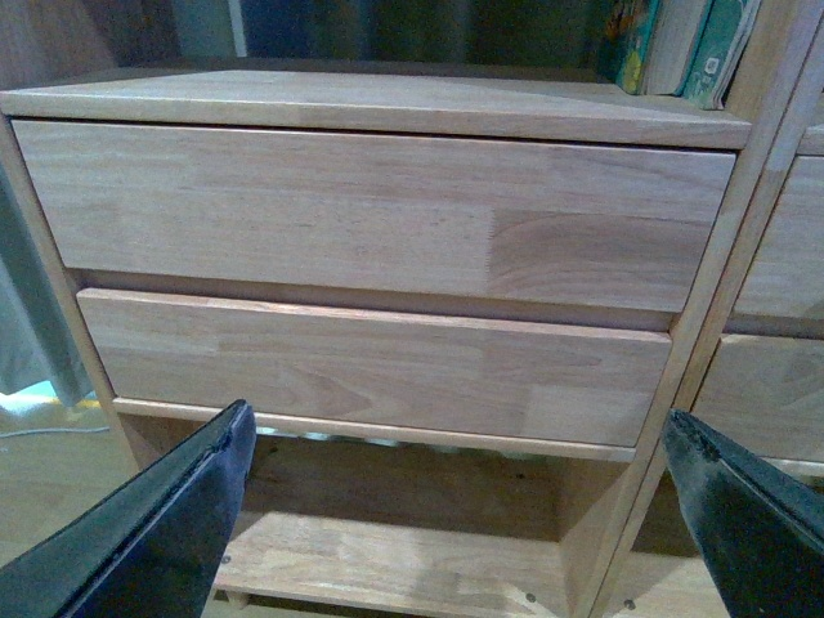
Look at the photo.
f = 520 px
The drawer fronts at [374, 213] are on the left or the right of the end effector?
Left.
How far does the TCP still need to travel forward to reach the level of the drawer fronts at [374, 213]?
Approx. 31.9 cm.
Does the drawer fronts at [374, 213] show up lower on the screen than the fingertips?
No.
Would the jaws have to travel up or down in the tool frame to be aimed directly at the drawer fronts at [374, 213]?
Down.
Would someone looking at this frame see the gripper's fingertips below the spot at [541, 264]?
Yes.
